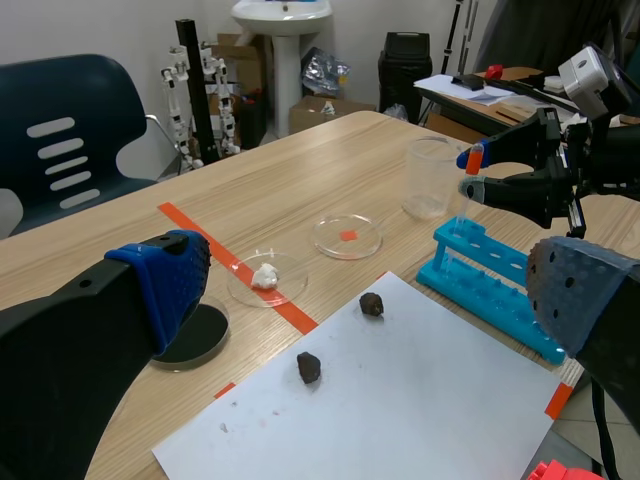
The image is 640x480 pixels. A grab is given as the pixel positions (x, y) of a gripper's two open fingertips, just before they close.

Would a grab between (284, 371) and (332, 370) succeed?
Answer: Yes

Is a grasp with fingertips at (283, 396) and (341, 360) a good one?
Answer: Yes

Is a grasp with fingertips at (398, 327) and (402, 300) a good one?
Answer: No

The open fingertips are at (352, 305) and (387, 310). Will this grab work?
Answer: Yes

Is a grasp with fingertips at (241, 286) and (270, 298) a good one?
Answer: No

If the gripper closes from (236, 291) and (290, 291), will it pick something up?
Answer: No

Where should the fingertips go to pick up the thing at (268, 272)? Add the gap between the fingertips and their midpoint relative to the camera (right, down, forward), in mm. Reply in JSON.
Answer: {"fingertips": [[250, 274], [285, 287]], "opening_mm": 46, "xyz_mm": [-63, 38, 442]}

